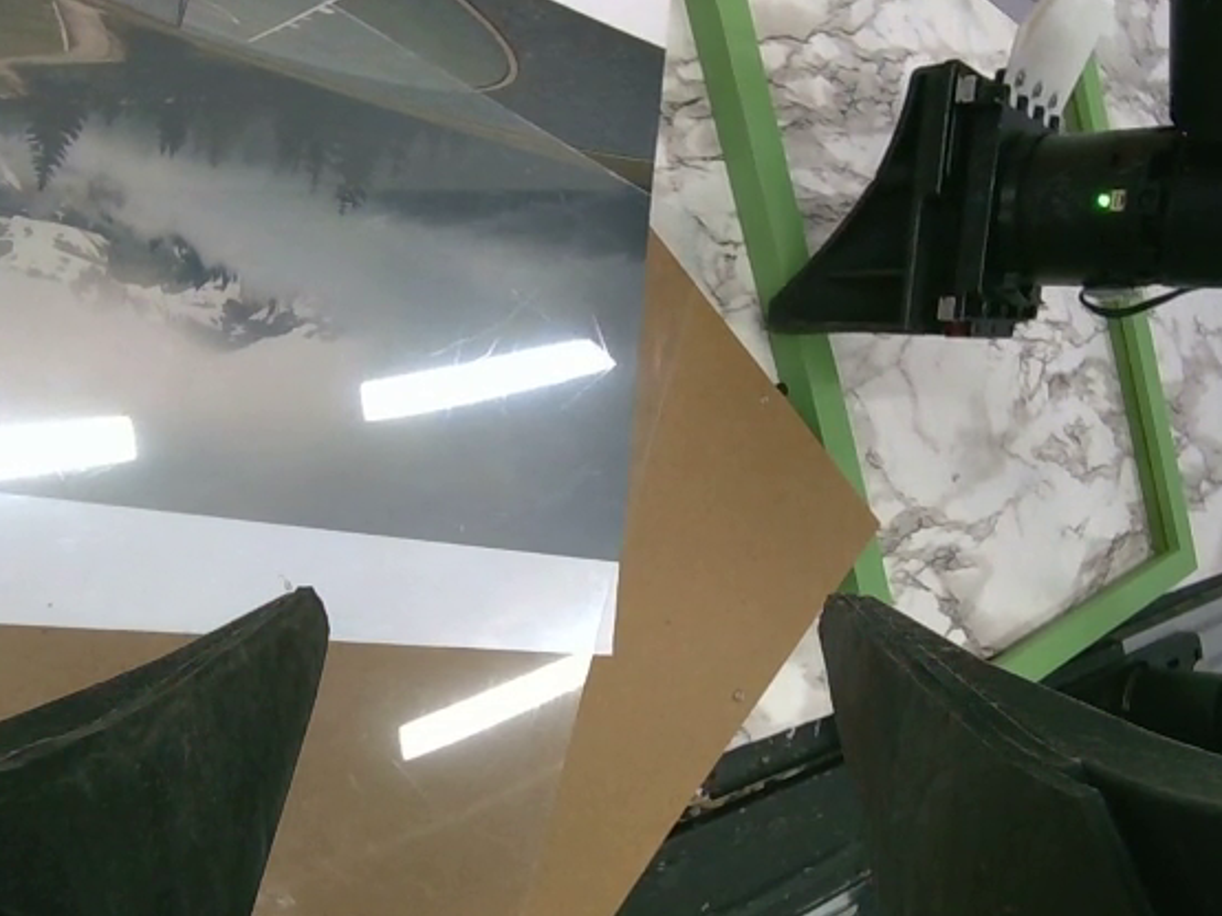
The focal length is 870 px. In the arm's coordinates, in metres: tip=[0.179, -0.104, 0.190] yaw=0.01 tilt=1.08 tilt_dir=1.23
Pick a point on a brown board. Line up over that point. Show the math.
Brown board: pixel (723, 542)
Going straight down, the gripper lands at: (322, 608)
Offset right in the image ≈ 0.176 m
Offset up in the image ≈ 0.028 m
Image right, in the arm's axes = (cos(yaw), sin(yaw)) = (cos(0.01), sin(0.01)) = (1.000, 0.010)
Image up, in the arm's axes = (-sin(yaw), cos(yaw)) = (-0.010, 1.000)
Move = offset right × image right + offset up × image up = 0.176 × (1.000, 0.010) + 0.028 × (-0.010, 1.000) = (0.176, 0.030) m
Target = tip + move = (0.179, -0.104) + (0.176, 0.030) = (0.355, -0.074) m
Length of the move = √(0.176² + 0.030²) = 0.179 m
Lined up before moving (within 0.02 m)? 0.179 ≥ 0.02, so no
